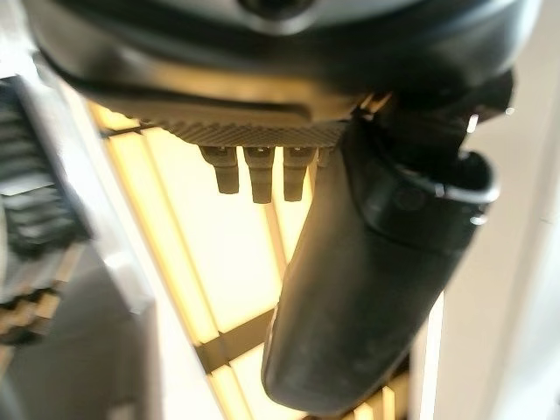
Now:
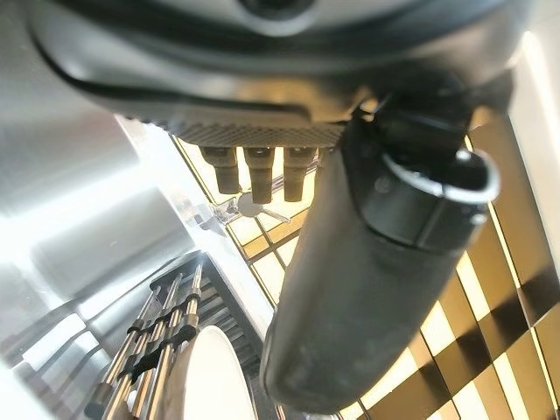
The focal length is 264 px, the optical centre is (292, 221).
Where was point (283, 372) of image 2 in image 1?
on the gripper
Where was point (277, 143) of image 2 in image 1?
on the gripper
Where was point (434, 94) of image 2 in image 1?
on the gripper
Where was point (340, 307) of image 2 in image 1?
on the gripper
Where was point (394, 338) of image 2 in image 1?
on the gripper
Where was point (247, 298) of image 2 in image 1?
[66, 161]
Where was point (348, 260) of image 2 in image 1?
on the gripper
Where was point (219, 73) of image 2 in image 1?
on the gripper
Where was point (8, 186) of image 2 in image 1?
out of view
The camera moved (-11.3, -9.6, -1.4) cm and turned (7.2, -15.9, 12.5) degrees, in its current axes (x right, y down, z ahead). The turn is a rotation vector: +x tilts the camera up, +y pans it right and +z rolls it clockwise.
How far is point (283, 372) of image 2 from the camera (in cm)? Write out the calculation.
Match in image 1: it moves with the camera, so can't triangulate
Depth ~ 7.6 cm
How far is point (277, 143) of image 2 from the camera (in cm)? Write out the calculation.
Match in image 1: it moves with the camera, so can't triangulate
Depth ~ 8.1 cm
